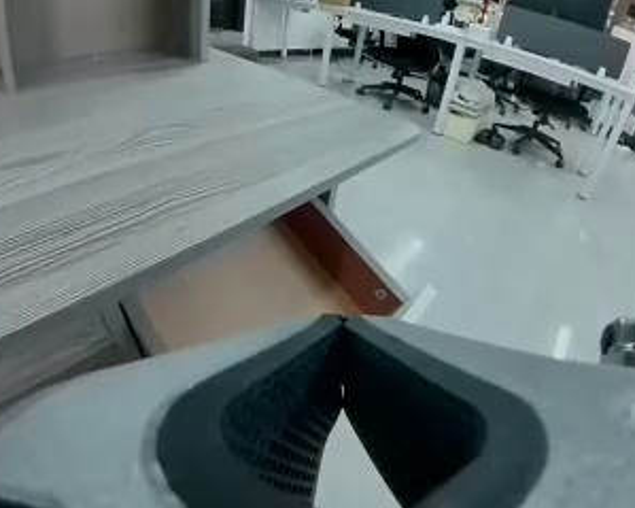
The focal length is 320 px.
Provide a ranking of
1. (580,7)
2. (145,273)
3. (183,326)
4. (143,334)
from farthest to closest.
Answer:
(580,7) → (183,326) → (143,334) → (145,273)

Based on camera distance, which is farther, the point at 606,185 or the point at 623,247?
the point at 606,185

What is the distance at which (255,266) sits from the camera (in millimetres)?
317

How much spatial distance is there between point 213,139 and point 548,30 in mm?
2182

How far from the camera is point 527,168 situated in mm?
1952

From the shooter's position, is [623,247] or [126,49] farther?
[623,247]

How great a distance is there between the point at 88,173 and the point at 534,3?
2377mm

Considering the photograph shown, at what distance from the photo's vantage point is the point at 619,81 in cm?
122.6

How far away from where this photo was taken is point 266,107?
288 millimetres

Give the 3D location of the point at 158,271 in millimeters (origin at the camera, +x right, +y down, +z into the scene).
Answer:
(-72, 10, 143)

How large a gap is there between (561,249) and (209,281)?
1666mm

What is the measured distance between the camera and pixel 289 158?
0.722 ft

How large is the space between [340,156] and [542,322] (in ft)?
3.928

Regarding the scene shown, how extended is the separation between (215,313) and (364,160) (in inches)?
7.11

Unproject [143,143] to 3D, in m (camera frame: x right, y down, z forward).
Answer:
(-0.129, -0.074, 0.210)

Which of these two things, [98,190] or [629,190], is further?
[629,190]

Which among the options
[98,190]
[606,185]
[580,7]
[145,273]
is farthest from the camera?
[606,185]

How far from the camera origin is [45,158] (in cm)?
18.1

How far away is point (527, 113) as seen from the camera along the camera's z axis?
116.42 inches

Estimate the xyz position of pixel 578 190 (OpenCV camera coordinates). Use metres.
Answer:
(1.829, -0.348, 1.825)

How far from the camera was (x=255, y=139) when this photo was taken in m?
0.236

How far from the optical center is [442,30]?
67.87 inches

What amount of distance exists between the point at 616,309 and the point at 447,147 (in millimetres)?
1442
